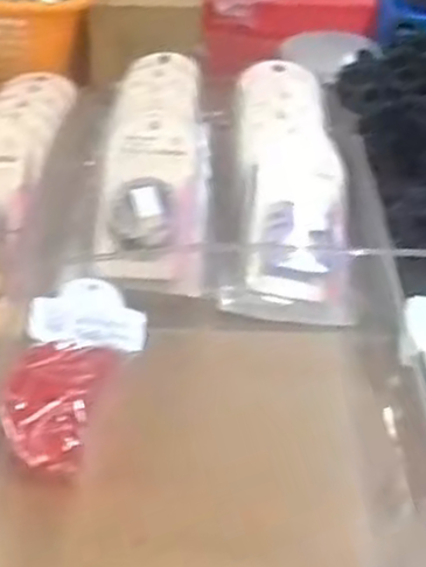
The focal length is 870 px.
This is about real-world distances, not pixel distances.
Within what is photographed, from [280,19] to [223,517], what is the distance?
1.883ft

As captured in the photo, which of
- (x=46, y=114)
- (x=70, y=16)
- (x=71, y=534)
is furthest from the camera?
(x=70, y=16)

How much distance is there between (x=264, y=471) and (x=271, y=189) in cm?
22.1

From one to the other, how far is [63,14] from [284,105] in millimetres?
259

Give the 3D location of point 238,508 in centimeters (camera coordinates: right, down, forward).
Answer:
(1.5, 12.9, 50.0)

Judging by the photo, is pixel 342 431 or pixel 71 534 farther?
pixel 342 431

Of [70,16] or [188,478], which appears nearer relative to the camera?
[188,478]

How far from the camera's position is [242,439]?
54.3 cm

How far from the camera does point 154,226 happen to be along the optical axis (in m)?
0.60

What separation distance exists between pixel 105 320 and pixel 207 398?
0.08 metres

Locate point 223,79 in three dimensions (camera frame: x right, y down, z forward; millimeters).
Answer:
(11, -200, 852)

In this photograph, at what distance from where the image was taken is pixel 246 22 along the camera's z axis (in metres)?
0.90

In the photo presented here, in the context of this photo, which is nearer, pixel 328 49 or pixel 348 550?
pixel 348 550

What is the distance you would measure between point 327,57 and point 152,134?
29.3cm

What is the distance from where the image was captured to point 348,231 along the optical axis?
66.0cm

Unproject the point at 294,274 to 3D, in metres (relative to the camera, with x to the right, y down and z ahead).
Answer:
(0.058, -0.006, 0.611)

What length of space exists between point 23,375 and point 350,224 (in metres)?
0.29

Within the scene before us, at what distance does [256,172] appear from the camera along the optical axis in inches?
25.83

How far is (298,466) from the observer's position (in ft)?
1.69

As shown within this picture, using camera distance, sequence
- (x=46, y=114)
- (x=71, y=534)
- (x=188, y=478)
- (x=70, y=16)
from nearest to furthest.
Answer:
1. (x=71, y=534)
2. (x=188, y=478)
3. (x=46, y=114)
4. (x=70, y=16)

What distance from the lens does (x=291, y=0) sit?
887mm

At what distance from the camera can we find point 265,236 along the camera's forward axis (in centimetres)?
61.7

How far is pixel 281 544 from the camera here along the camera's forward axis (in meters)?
0.48
